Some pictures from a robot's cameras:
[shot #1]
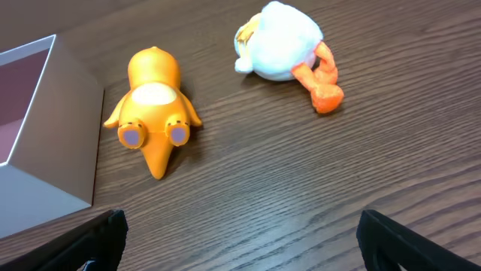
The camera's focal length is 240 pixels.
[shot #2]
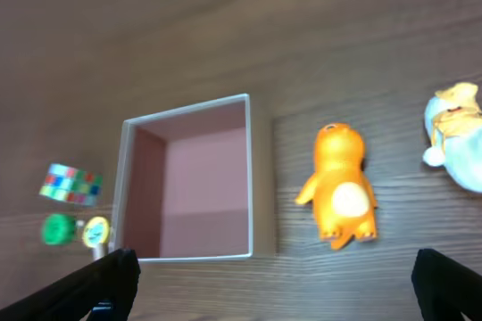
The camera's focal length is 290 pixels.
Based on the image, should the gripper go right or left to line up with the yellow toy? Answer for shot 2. Right
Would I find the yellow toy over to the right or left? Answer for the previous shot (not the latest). Left
